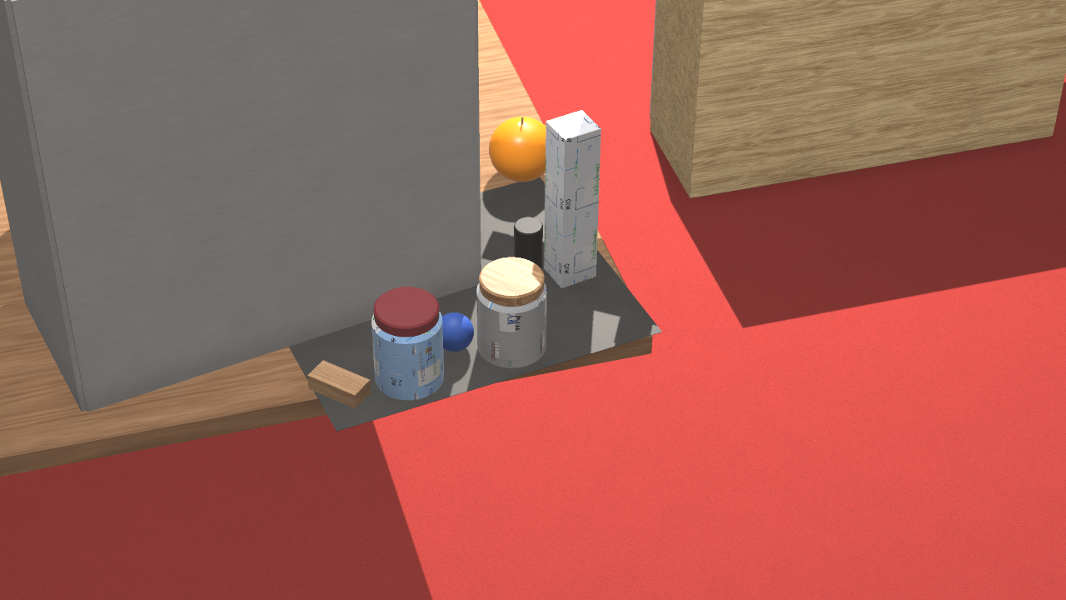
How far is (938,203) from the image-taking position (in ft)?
11.213

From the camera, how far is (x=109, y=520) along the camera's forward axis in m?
2.829

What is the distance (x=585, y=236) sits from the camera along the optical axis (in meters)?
2.238

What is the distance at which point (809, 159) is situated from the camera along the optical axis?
135.47 inches

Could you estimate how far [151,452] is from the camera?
2.936 m

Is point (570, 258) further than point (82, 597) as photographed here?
No

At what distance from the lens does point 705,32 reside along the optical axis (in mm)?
3209

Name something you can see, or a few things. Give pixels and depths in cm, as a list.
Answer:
- ball [456,332]: 215.5 cm
- box [571,197]: 219.2 cm

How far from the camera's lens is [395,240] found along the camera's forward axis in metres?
2.173

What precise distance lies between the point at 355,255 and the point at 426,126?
16.7 cm

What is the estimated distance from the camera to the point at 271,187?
6.720 ft

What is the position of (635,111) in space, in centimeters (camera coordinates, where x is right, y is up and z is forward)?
(18.5, 34.3, 362.7)

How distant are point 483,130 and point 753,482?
0.723 meters

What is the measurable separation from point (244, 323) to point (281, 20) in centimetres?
36.5

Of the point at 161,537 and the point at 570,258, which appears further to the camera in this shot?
the point at 161,537

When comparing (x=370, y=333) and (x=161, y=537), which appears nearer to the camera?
(x=370, y=333)

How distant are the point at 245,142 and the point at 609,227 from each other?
4.667 ft

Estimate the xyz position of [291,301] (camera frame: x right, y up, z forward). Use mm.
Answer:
(-261, -1, 2151)
